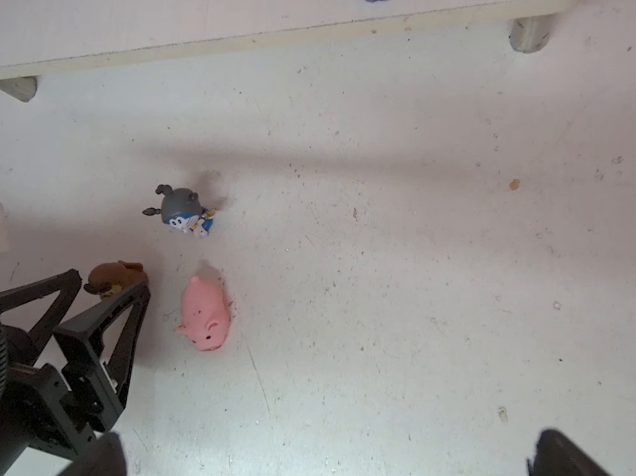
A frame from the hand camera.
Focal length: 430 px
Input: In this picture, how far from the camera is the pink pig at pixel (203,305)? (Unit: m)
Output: approx. 0.309 meters
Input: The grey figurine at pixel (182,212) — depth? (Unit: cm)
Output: approx. 31.8 centimeters
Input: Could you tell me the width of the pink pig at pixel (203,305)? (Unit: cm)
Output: approx. 3.4 centimeters
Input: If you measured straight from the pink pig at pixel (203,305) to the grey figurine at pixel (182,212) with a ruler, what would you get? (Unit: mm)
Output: approx. 65 millimeters
